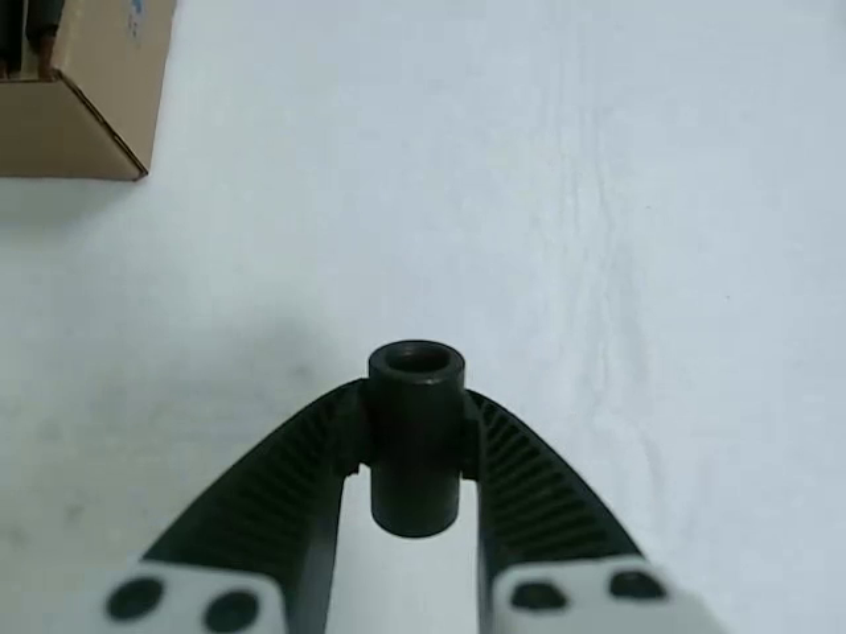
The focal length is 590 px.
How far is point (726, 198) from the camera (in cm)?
20.3
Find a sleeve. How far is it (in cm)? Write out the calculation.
Position in the image: (417, 456)
Opposite edges: (417, 341), (425, 536)
Size in the image = √((425 - 417)² + (536 - 341)²) = 195 px
True size ≈ 4.3 cm
Distance from the camera = focal length × true size / size in the image = 590 × 4.3 / 195 = 13.0 cm
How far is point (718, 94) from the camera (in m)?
0.215
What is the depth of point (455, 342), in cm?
18.7
